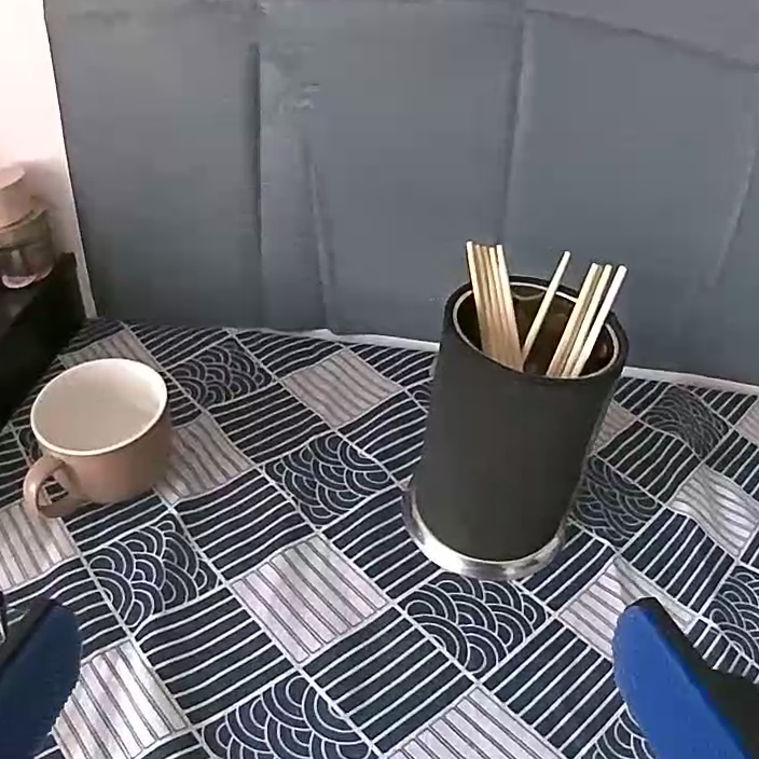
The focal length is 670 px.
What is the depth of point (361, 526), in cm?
45.3
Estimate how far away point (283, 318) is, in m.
0.61
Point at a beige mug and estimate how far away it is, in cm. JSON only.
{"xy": [102, 424], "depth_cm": 46.3}
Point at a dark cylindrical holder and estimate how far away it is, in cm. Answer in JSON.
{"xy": [509, 439], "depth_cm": 35.5}
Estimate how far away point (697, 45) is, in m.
0.39
